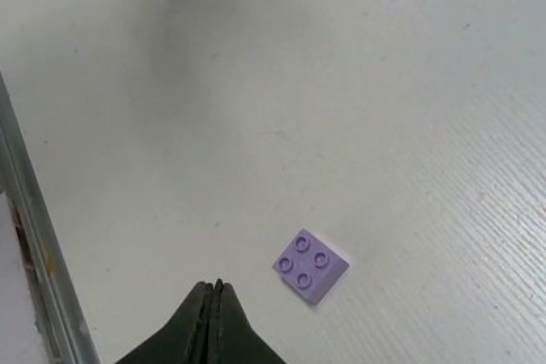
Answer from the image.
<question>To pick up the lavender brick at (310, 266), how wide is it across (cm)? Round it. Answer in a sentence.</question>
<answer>A grasp on the lavender brick at (310, 266) requires a jaw opening of about 4 centimetres.</answer>
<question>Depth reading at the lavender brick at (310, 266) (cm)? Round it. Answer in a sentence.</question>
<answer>The distance from the camera to the lavender brick at (310, 266) comes out to 30 centimetres.</answer>
